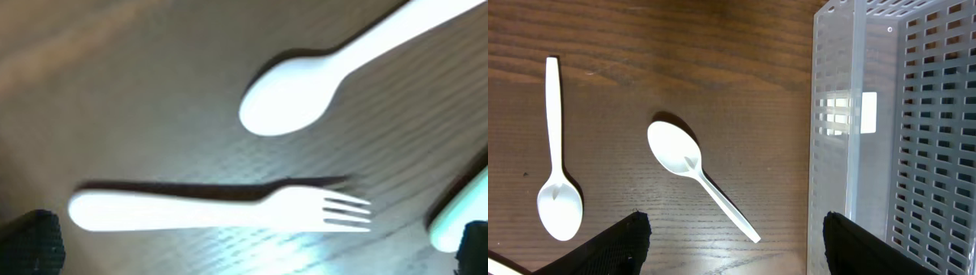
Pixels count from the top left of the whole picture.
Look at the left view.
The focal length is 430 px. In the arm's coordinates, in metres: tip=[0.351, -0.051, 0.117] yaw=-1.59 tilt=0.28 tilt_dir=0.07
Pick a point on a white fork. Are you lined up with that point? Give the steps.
White fork: pixel (222, 210)
Where the gripper would land: (263, 125)
Error right in the picture ≈ -0.022 m
Error up in the picture ≈ -0.049 m
Picture right, in the arm's axes = (cos(yaw), sin(yaw)) = (cos(-1.59), sin(-1.59)) = (-0.019, -1.000)
Picture up, in the arm's axes = (-sin(yaw), cos(yaw)) = (1.000, -0.019)
Move = error right × picture right + error up × picture up = -0.022 × (-0.019, -1.000) + (-0.049) × (1.000, -0.019) = (-0.049, 0.023) m
New position = tip + move = (0.351, -0.051) + (-0.049, 0.023) = (0.302, -0.028) m
Distance to move = √((-0.049)² + 0.023²) = 0.054 m
Lined up (within 0.02 m)? 0.054 ≥ 0.02, so no
